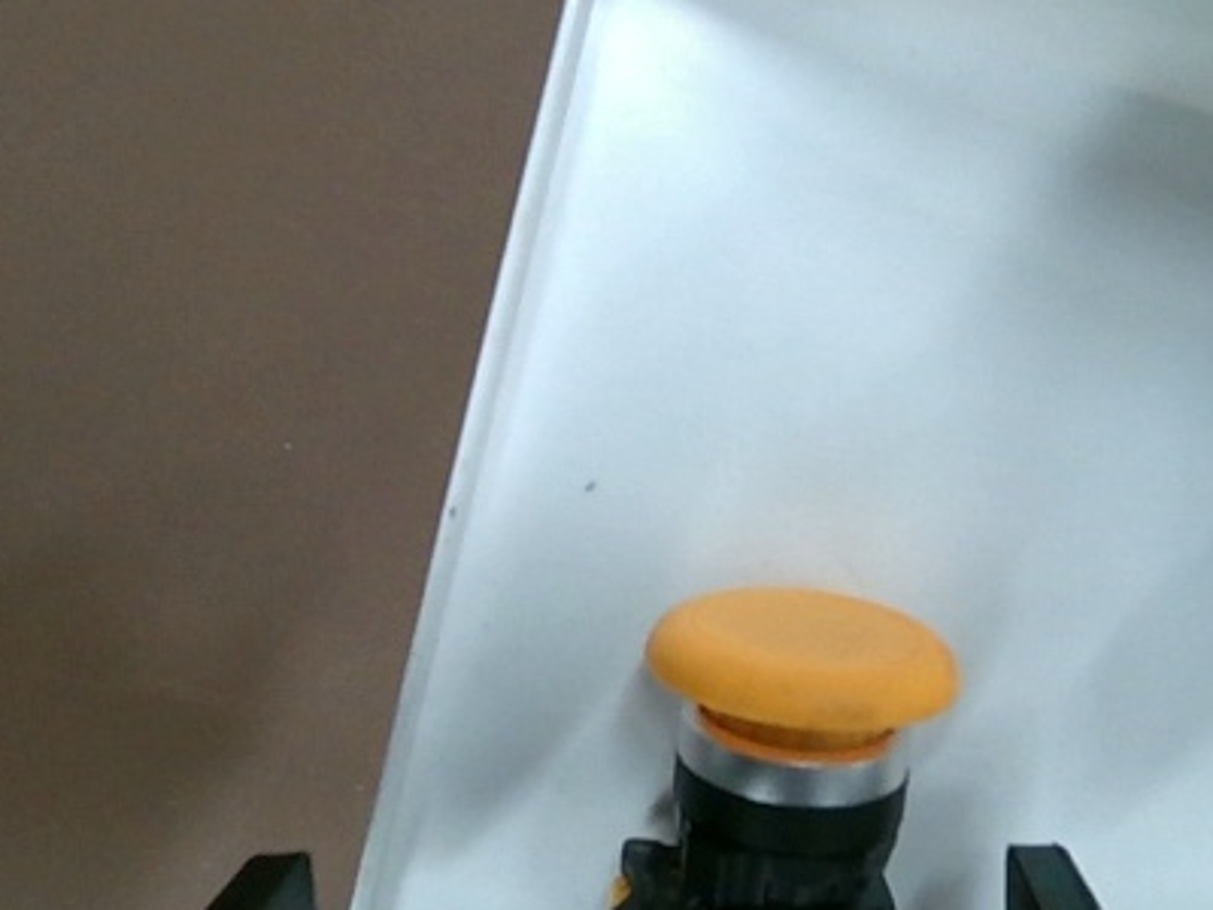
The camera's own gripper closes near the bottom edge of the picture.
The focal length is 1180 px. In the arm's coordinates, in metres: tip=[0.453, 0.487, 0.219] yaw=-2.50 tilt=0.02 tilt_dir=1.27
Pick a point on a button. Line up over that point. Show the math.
Button: at (780, 808)
Going straight down, the gripper lands at: (660, 868)
Offset right in the picture ~ 0.016 m
Offset up in the picture ~ 0.018 m
Picture right, in the arm's axes = (cos(yaw), sin(yaw)) = (cos(-2.50), sin(-2.50)) = (-0.801, -0.598)
Picture up, in the arm's axes = (-sin(yaw), cos(yaw)) = (0.598, -0.801)
Move = offset right * picture right + offset up * picture up = 0.016 * (-0.801, -0.598) + 0.018 * (0.598, -0.801) = (-0.002, -0.024) m
Goal = tip + move = (0.453, 0.487) + (-0.002, -0.024) = (0.451, 0.463) m
Length of the move = sqrt((-0.002)**2 + (-0.024)**2) = 0.024 m
Lined up to begin with (within 0.02 m)? 0.024 >= 0.02, so no
